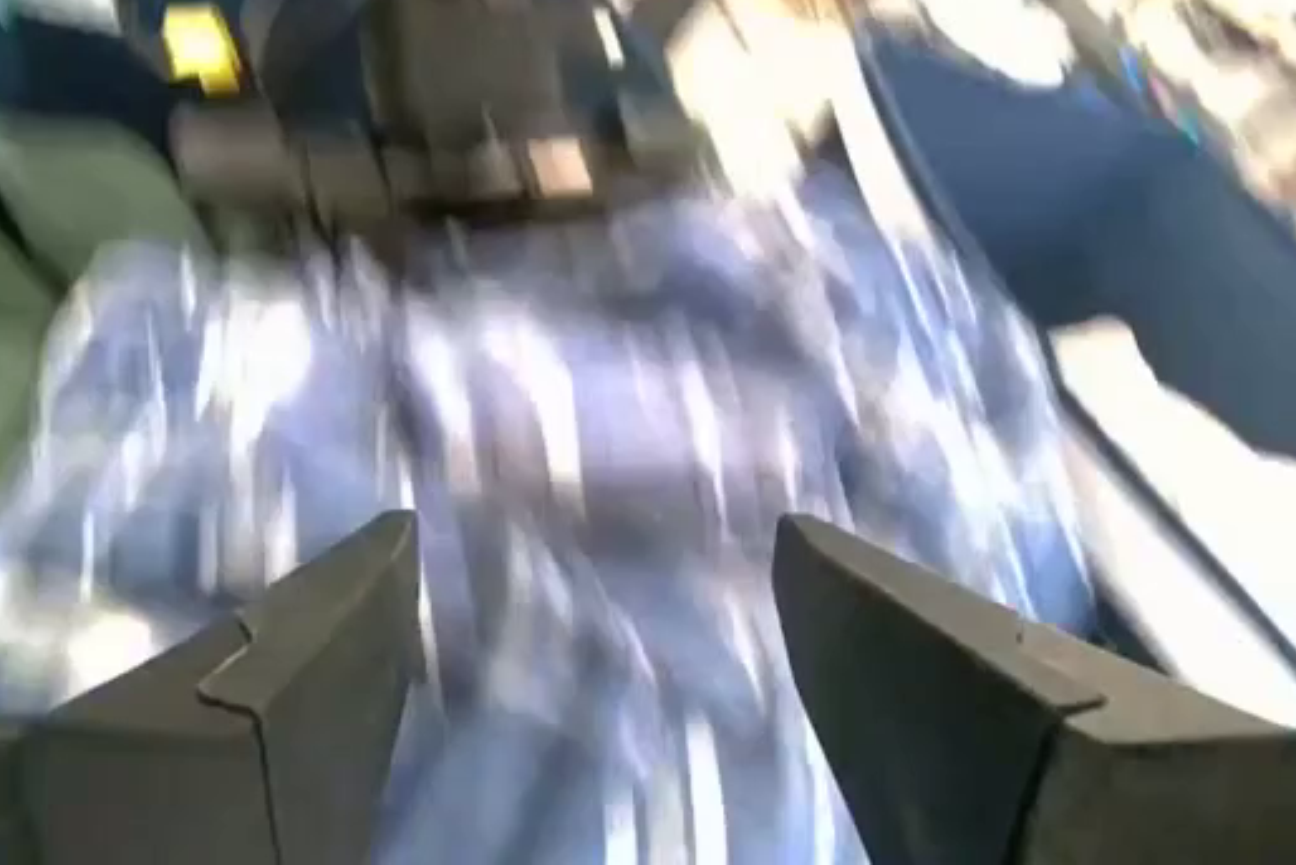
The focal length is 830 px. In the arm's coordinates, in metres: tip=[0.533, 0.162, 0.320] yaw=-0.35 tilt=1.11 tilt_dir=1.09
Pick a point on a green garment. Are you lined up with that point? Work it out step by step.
Green garment: at (18, 192)
Spot straight below the gripper: (468, 778)
Gap right in the picture ≈ -0.148 m
Gap up in the picture ≈ 0.149 m
Picture right, in the arm's axes = (cos(yaw), sin(yaw)) = (cos(-0.35), sin(-0.35)) = (0.939, -0.343)
Picture up, in the arm's axes = (-sin(yaw), cos(yaw)) = (0.343, 0.939)
Move = gap right * picture right + gap up * picture up = -0.148 * (0.939, -0.343) + 0.149 * (0.343, 0.939) = (-0.088, 0.191) m
Target = tip + move = (0.533, 0.162) + (-0.088, 0.191) = (0.445, 0.353) m
Length of the move = sqrt((-0.088)^2 + 0.191^2) = 0.210 m
Lined up (within 0.02 m)? 0.210 >= 0.02, so no
